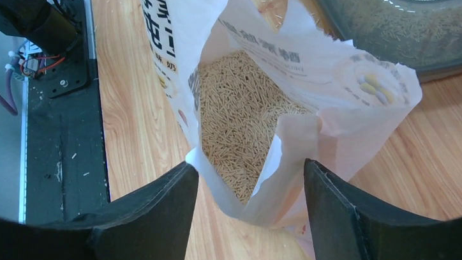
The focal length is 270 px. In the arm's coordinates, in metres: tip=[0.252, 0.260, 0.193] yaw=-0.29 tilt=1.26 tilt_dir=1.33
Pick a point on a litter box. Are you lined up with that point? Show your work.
Litter box: at (445, 35)
Where the gripper would land, going straight down: (268, 207)
Error right in the picture ≈ 0.169 m
Error up in the picture ≈ 0.132 m
Picture right, in the arm's axes = (cos(yaw), sin(yaw)) = (cos(-0.29), sin(-0.29)) = (0.958, -0.286)
Picture up, in the arm's axes = (-sin(yaw), cos(yaw)) = (0.286, 0.958)
Move = error right * picture right + error up * picture up = 0.169 * (0.958, -0.286) + 0.132 * (0.286, 0.958) = (0.200, 0.078) m
Goal = tip + move = (0.252, 0.260) + (0.200, 0.078) = (0.452, 0.338) m
Distance to move = sqrt(0.200^2 + 0.078^2) = 0.215 m
Lined up (within 0.02 m)? 0.215 >= 0.02, so no
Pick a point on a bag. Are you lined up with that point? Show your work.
Bag: at (285, 52)
Where the gripper would land, going straight down: (268, 207)
Error right in the picture ≈ 0.029 m
Error up in the picture ≈ 0.051 m
Picture right, in the arm's axes = (cos(yaw), sin(yaw)) = (cos(-0.29), sin(-0.29)) = (0.958, -0.286)
Picture up, in the arm's axes = (-sin(yaw), cos(yaw)) = (0.286, 0.958)
Move = error right * picture right + error up * picture up = 0.029 * (0.958, -0.286) + 0.051 * (0.286, 0.958) = (0.042, 0.041) m
Goal = tip + move = (0.252, 0.260) + (0.042, 0.041) = (0.294, 0.301) m
Distance to move = sqrt(0.042^2 + 0.041^2) = 0.059 m
Lined up (within 0.02 m)? 0.059 >= 0.02, so no
